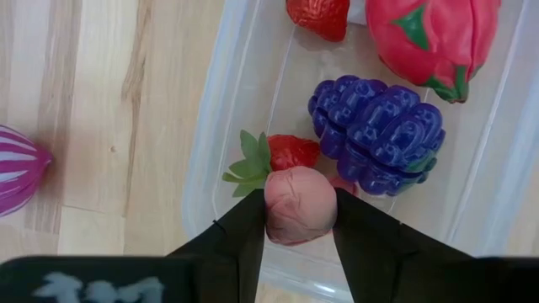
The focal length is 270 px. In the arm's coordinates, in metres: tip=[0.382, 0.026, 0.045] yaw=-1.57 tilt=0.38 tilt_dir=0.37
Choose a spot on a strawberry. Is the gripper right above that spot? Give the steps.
Strawberry: at (318, 15)
Where the gripper would land: (296, 198)
Gap right in the image ≈ 0.009 m
Gap up in the image ≈ 0.084 m
Image right, in the arm's axes = (cos(yaw), sin(yaw)) = (cos(-1.57), sin(-1.57)) = (0.001, -1.000)
Image up, in the arm's axes = (-sin(yaw), cos(yaw)) = (1.000, 0.001)
Move = gap right · image right + gap up · image up = 0.009 · (0.001, -1.000) + 0.084 · (1.000, 0.001) = (0.084, -0.009) m
Goal = tip + move = (0.382, 0.026) + (0.084, -0.009) = (0.466, 0.017) m
Length of the move = √(0.084² + (-0.009)²) = 0.084 m
Lined up (within 0.02 m)? 0.084 ≥ 0.02, so no
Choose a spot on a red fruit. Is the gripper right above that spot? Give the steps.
Red fruit: at (295, 151)
Where the gripper would land: (296, 198)
Gap right in the image ≈ -0.002 m
Gap up in the image ≈ 0.019 m
Image right, in the arm's axes = (cos(yaw), sin(yaw)) = (cos(-1.57), sin(-1.57)) = (0.001, -1.000)
Image up, in the arm's axes = (-sin(yaw), cos(yaw)) = (1.000, 0.001)
Move = gap right · image right + gap up · image up = -0.002 · (0.001, -1.000) + 0.019 · (1.000, 0.001) = (0.019, 0.002) m
Goal = tip + move = (0.382, 0.026) + (0.019, 0.002) = (0.401, 0.028) m
Length of the move = √(0.019² + 0.002²) = 0.019 m
Lined up (within 0.02 m)? 0.019 < 0.02, so yes
